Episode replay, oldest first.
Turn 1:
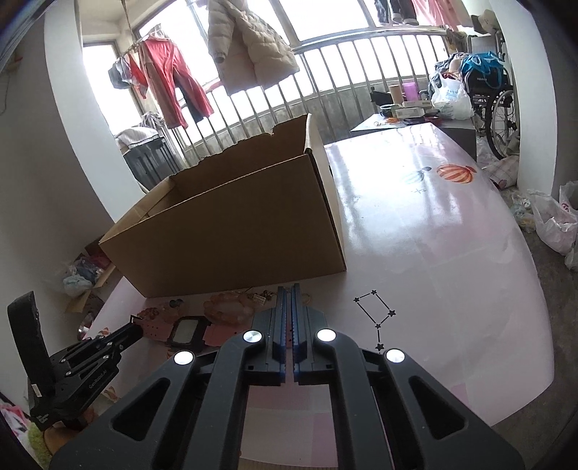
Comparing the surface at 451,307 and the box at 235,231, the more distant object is the box at 235,231.
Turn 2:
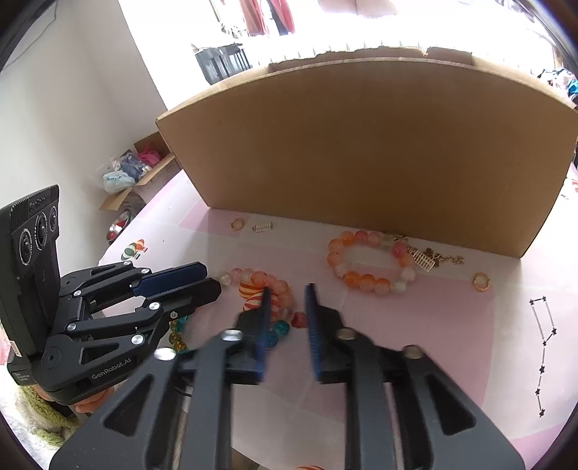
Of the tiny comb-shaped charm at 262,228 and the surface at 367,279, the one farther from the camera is the tiny comb-shaped charm at 262,228.
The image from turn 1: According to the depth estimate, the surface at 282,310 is 0.10 metres from the camera.
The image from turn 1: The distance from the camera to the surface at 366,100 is 1.55 metres.
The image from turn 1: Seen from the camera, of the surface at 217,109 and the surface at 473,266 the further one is the surface at 217,109.
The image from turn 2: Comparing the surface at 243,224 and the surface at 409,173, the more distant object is the surface at 243,224.
